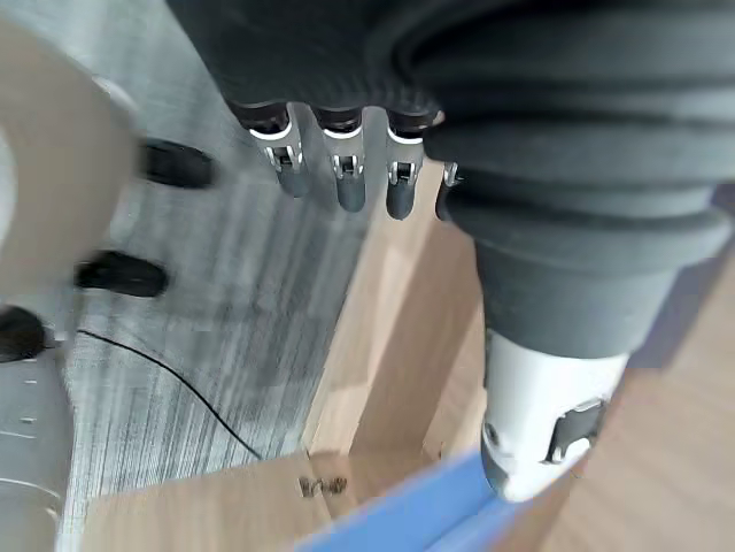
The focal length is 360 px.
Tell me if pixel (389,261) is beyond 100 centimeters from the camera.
Nope
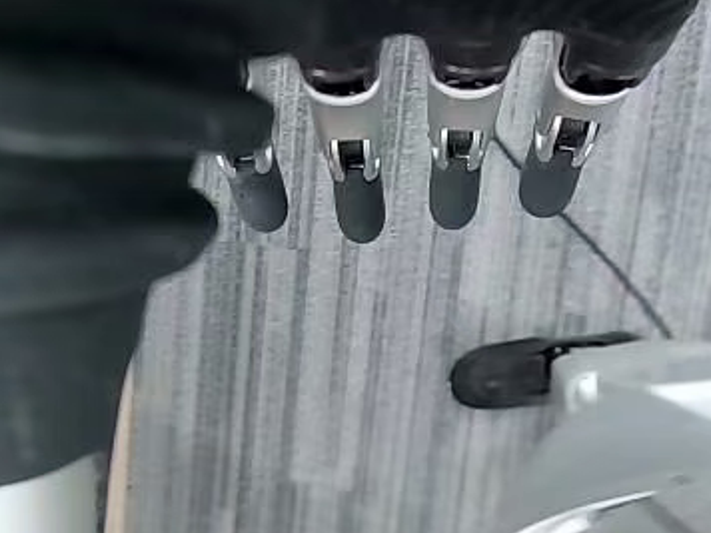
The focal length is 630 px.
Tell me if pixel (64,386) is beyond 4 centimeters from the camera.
Yep
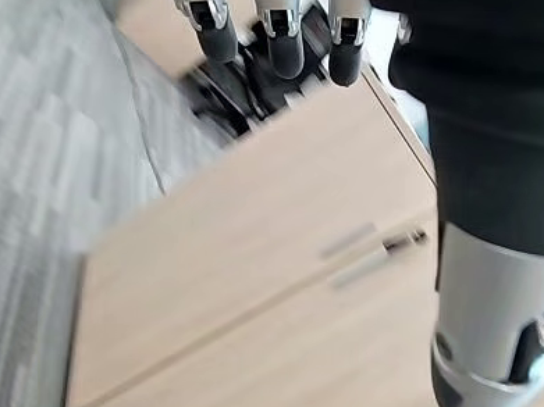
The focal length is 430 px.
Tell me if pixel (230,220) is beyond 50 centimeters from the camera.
Yep
